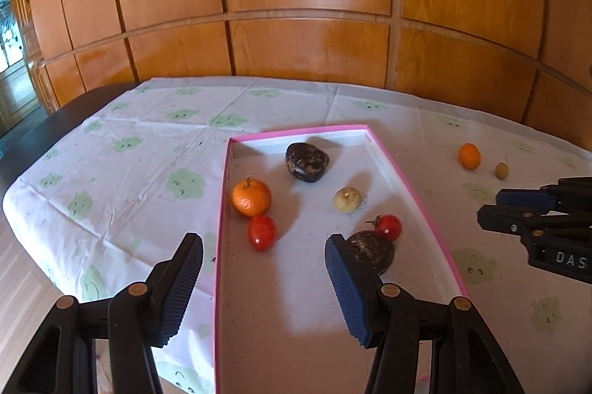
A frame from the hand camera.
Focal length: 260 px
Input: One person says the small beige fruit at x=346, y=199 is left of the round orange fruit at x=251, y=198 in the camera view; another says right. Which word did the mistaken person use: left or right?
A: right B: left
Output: B: left
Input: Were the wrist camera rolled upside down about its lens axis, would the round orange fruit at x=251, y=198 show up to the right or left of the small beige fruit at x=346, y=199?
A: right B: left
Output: A: right
